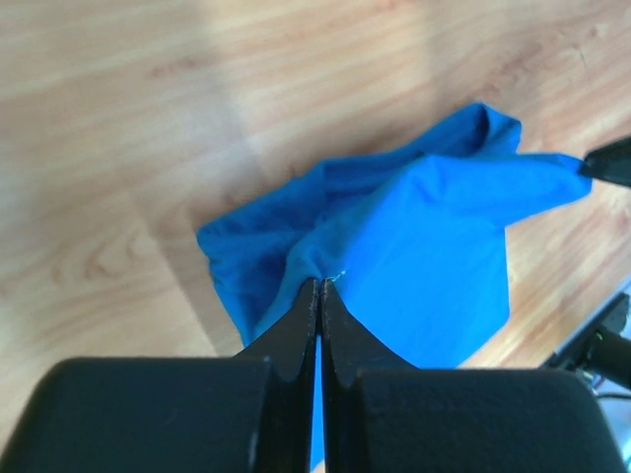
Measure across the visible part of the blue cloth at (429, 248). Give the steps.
Actual size ≈ 23.5 cm
Opposite edges: (235, 322), (590, 188)
Apparent size = √((590 - 235)² + (322 - 188)²) = 379 px
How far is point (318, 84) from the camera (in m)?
0.216
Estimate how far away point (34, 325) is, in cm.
17.4
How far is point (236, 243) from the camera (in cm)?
20.6
